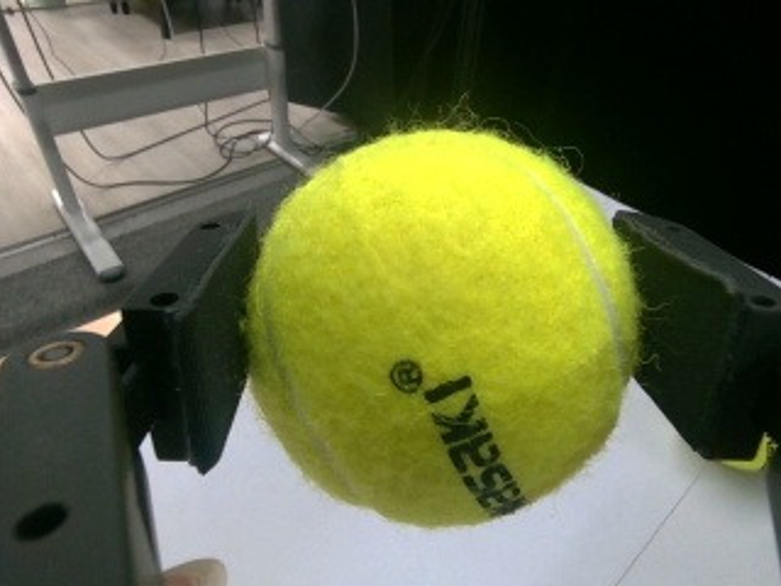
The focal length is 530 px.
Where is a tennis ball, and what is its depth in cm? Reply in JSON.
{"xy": [440, 311], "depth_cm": 7.6}
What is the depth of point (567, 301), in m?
0.079
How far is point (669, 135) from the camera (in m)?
1.140
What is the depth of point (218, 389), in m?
0.086
